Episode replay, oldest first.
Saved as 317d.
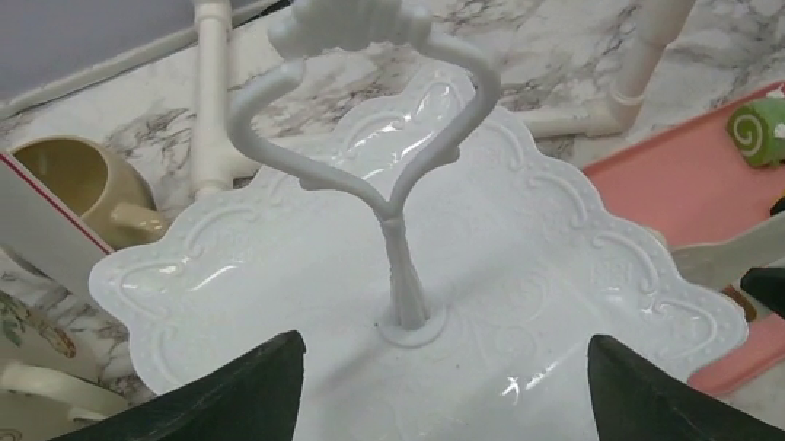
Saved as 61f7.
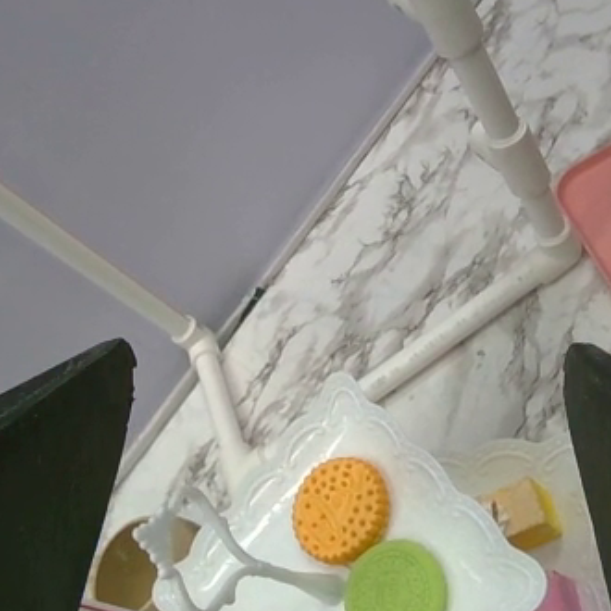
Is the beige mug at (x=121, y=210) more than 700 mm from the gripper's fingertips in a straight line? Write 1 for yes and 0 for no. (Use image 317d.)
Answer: 0
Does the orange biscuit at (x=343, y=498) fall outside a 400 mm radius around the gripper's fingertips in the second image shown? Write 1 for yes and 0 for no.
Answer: 0
